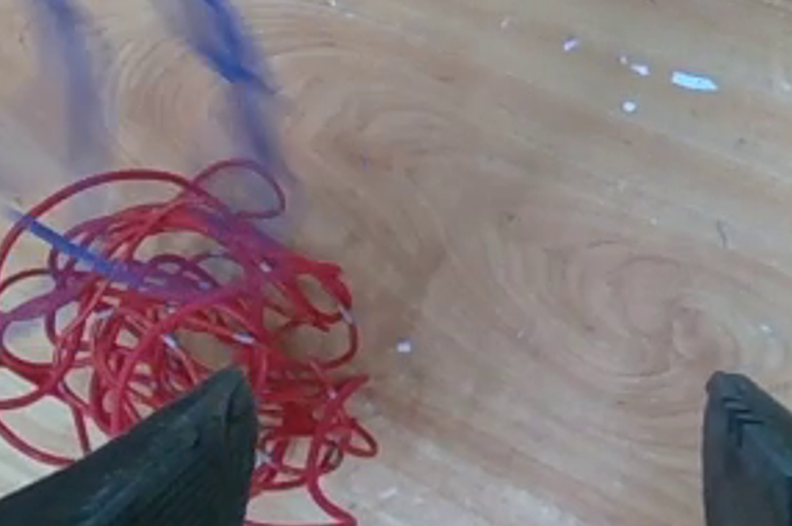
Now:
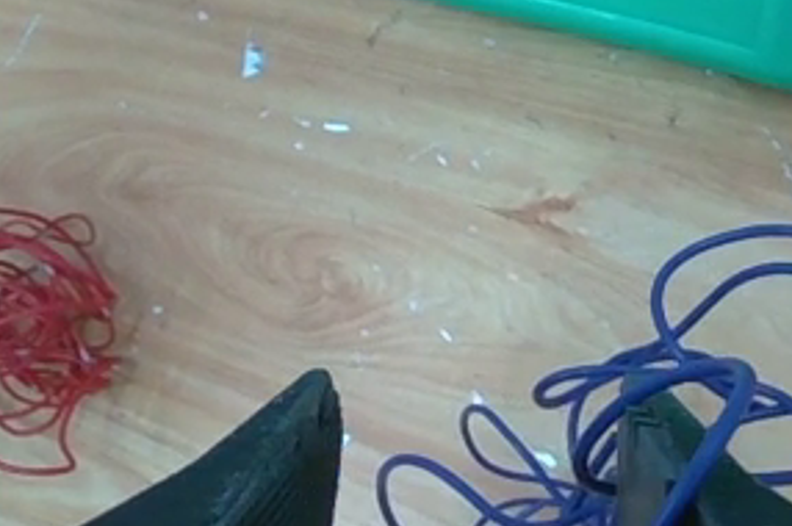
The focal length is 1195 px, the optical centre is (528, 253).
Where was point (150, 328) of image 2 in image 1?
[394, 375]
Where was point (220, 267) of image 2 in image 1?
[502, 292]
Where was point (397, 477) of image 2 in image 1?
out of view
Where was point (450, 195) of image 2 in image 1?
out of view
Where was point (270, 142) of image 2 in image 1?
[579, 95]
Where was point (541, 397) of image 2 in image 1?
out of view
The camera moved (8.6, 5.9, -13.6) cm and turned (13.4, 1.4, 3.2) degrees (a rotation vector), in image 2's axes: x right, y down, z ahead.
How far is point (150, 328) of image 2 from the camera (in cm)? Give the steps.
In image 1: (394, 375)
Lens distortion: small
Corrected for the turn = (394, 375) rotated by (-13.4, -1.4, -3.2) degrees = (372, 679)
Disparity in y = 679 - 328 = 351 px
Pixels from centre = 679 - 253 = 426 px
Depth = (focal length * move down - pixels from centre * move ahead) / disparity = (1195 * 5.9 - 426 * (-13.6)) / 351 = (7050.5 - (-5793.6)) / 351 = 12844.1 / 351 = 36.6 cm
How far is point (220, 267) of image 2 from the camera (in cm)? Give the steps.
In image 1: (502, 292)
Lens distortion: small
Corrected for the turn = (502, 292) rotated by (-13.4, -1.4, -3.2) degrees = (482, 582)
Disparity in y = 582 - 267 = 315 px
Pixels from centre = 582 - 253 = 329 px
Depth = (focal length * move down - pixels from centre * move ahead) / disparity = (1195 * 5.9 - 329 * (-13.6)) / 315 = (7050.5 - (-4474.4)) / 315 = 11524.9 / 315 = 36.6 cm
